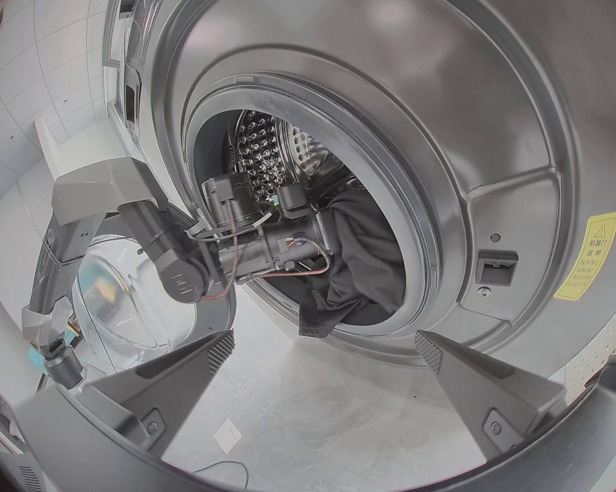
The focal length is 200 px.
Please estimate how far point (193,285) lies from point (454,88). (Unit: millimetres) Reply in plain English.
The actual distance between point (193,285) and point (454,88) is close to 262mm.

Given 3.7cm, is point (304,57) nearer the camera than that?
no

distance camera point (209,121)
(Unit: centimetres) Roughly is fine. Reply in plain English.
Point (209,121) is at a depth of 14cm.

